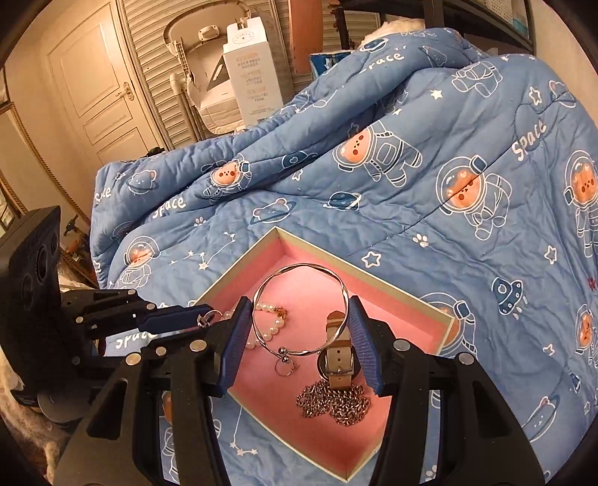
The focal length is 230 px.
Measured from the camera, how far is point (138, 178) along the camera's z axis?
0.31 meters

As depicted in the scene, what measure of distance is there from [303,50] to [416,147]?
0.63 metres

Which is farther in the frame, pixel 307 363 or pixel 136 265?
pixel 136 265

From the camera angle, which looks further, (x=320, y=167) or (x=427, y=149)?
(x=320, y=167)

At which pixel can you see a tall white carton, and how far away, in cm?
(254, 75), 44.4 cm

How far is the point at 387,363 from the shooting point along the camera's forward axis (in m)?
0.07

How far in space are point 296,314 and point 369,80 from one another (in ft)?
1.04

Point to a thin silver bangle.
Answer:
[301,267]

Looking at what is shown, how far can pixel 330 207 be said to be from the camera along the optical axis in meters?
0.32

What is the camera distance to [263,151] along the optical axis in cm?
31.6

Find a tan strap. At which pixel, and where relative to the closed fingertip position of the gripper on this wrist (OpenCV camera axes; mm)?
(338, 343), offset (27, 35, 17)

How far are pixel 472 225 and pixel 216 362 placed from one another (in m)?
0.28

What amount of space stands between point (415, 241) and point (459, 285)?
0.08 meters

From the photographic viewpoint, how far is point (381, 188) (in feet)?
0.92

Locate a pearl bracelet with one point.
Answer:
(272, 332)

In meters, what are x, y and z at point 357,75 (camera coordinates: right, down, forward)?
(0.087, -0.243, 0.265)

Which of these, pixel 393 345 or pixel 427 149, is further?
pixel 427 149

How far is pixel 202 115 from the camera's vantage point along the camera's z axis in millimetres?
997

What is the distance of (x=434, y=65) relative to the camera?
0.23 metres

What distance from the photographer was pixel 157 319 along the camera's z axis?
13.5 cm

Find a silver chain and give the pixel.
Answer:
(336,403)

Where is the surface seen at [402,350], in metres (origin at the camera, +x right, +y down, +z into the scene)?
(0.039, 0.040, 0.072)
